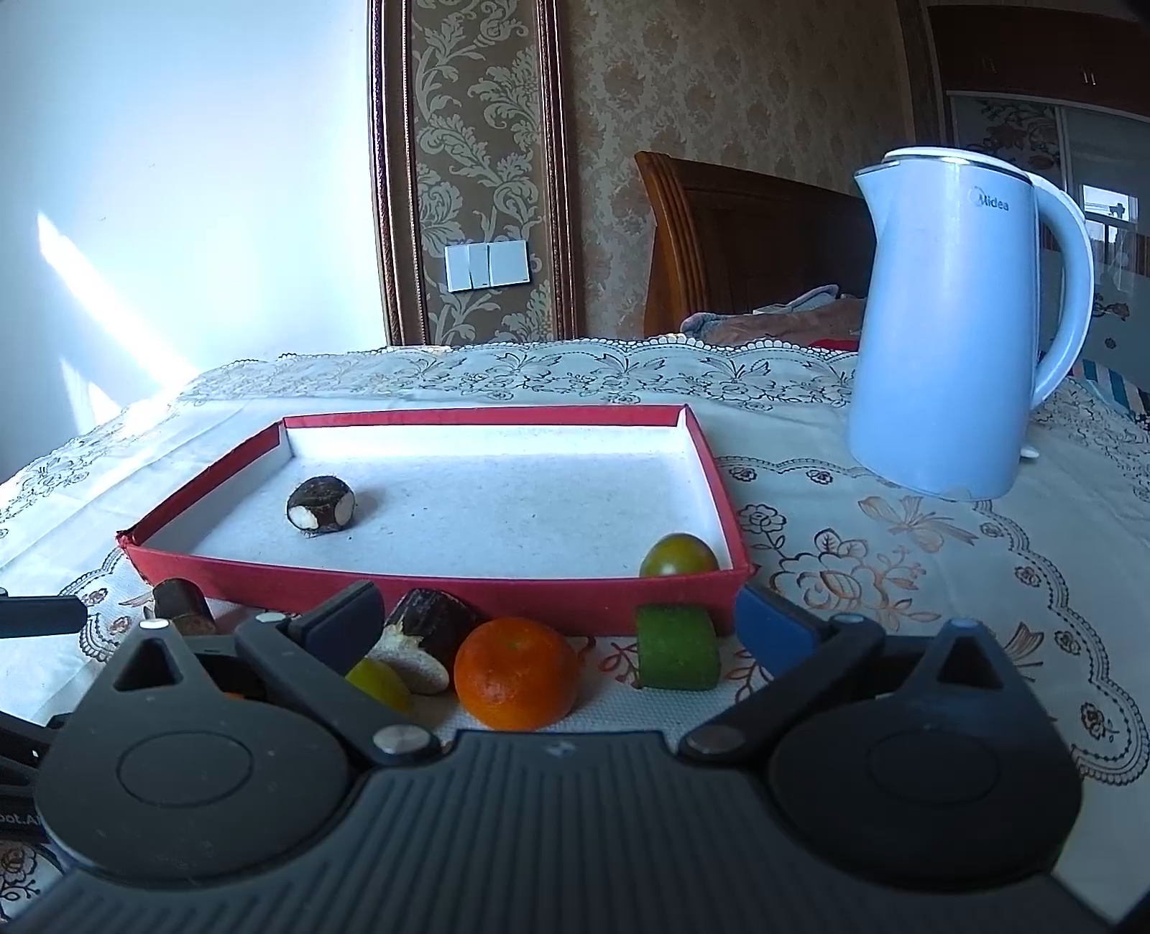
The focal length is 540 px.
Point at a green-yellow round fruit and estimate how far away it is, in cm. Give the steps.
Pixel: (681, 552)
Edge pixels: (646, 555), (713, 552)
Apparent size = sqrt((713 - 646)**2 + (555 - 552)**2) = 67 px
Actual size ~ 2.8 cm
Depth = focal length * actual size / apparent size = 540 * 2.8 / 67 = 22.6 cm
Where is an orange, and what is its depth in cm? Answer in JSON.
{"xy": [517, 672], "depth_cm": 16.5}
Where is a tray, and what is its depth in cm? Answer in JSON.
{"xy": [521, 510], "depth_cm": 31.1}
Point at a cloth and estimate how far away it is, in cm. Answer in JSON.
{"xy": [844, 537], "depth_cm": 26.4}
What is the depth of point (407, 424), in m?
0.39
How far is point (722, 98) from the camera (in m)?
1.25
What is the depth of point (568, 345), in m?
0.66
